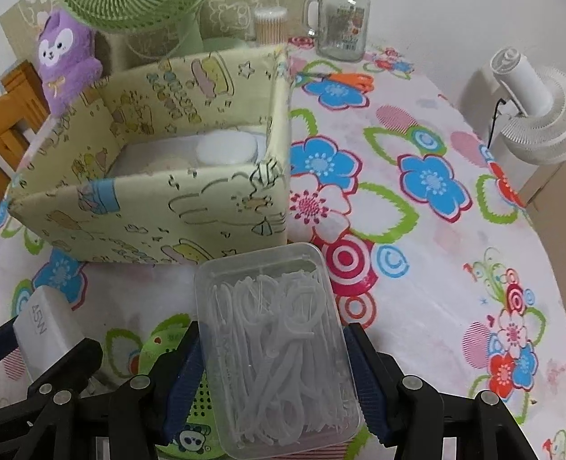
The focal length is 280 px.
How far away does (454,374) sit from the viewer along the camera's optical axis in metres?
0.15

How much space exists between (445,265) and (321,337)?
14.8 centimetres

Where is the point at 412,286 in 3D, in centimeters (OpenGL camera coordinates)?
(9.7, -4.0, -18.9)

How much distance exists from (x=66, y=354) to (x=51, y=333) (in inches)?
0.89

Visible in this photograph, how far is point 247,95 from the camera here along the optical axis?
0.23 metres

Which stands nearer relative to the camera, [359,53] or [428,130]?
[428,130]

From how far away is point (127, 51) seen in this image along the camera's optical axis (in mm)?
399

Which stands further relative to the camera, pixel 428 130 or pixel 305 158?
pixel 428 130

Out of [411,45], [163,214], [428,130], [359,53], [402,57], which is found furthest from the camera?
[411,45]

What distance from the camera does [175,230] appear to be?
0.15 m

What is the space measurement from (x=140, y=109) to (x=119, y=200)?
0.531 ft

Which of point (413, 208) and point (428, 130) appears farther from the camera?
point (428, 130)

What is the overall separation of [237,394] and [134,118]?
0.881 ft

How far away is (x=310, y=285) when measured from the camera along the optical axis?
0.386ft

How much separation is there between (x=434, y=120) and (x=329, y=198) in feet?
0.67

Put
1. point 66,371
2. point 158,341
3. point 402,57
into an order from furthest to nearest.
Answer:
1. point 402,57
2. point 158,341
3. point 66,371

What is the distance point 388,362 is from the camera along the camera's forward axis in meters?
0.08

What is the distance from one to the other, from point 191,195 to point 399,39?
0.61 metres

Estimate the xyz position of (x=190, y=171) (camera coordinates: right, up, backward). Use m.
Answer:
(-0.041, 0.027, -0.118)

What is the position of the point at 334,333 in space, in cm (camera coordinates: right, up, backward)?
(2.1, -4.2, -10.6)

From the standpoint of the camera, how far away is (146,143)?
0.877 feet

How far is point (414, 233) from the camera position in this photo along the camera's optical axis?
21.2 cm

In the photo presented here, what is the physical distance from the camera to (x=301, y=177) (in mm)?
245
